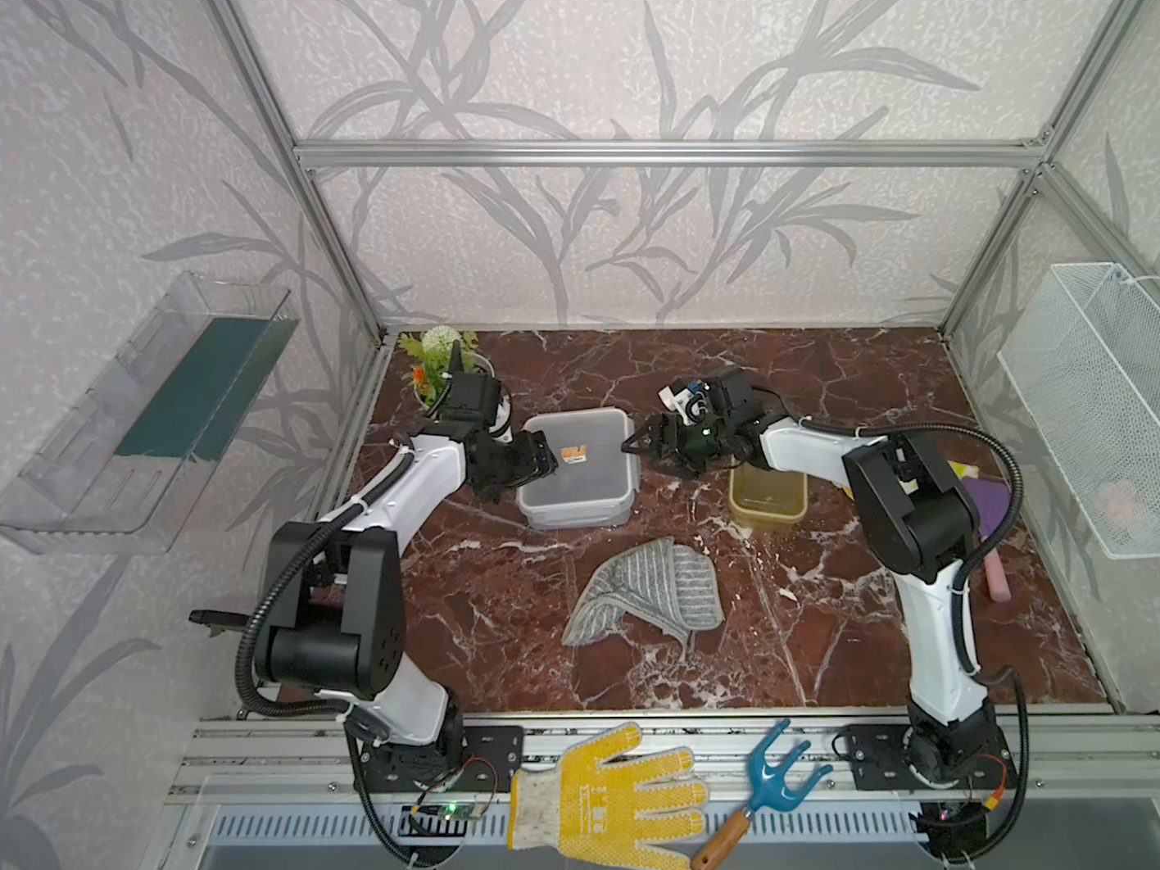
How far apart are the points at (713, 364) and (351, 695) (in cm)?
85.3
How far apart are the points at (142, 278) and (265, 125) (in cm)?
33.1
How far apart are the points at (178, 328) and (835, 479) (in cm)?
81.1
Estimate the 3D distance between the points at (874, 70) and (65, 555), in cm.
115.8
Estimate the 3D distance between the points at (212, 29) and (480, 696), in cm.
95.5
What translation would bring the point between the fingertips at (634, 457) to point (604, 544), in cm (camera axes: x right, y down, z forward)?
-4.7, 13.3, -2.4
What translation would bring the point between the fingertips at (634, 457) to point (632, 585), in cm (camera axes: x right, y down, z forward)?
-0.3, 16.3, -12.4
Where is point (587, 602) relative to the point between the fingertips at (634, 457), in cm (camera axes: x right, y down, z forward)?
-6.7, 19.6, -10.0
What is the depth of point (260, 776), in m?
0.750
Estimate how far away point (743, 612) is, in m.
0.874
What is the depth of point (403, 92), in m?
0.899
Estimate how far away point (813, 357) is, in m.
1.193
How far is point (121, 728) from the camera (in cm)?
67.0
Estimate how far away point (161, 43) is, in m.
0.723
